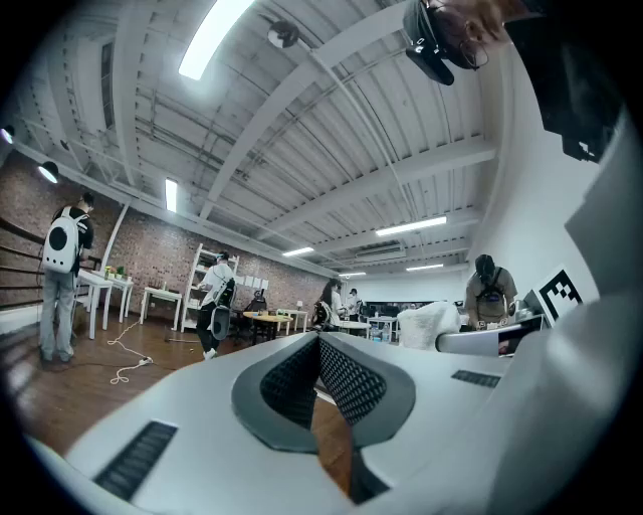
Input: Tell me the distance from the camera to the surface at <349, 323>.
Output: About 2.93 metres.
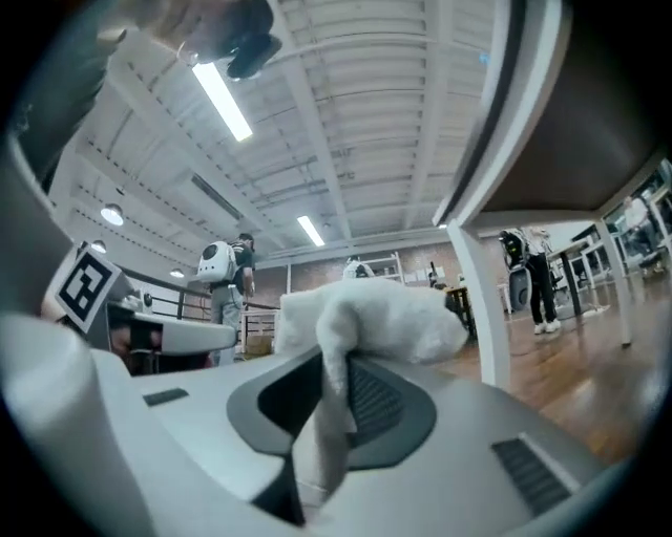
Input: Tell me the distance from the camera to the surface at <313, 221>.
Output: About 4.12 metres.
